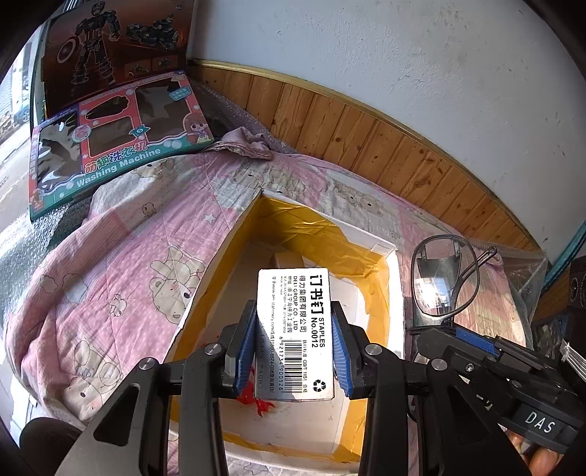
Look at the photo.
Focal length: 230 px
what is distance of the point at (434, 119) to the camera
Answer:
Approximately 46.3 cm.
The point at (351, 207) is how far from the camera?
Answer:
Approximately 56.2 cm.
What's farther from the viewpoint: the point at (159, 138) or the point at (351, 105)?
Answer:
The point at (351, 105).
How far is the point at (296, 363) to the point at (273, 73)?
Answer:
Approximately 67.1 cm.
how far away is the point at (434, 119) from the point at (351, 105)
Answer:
Approximately 24.5 cm.
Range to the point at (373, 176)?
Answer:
Approximately 64.7 cm.
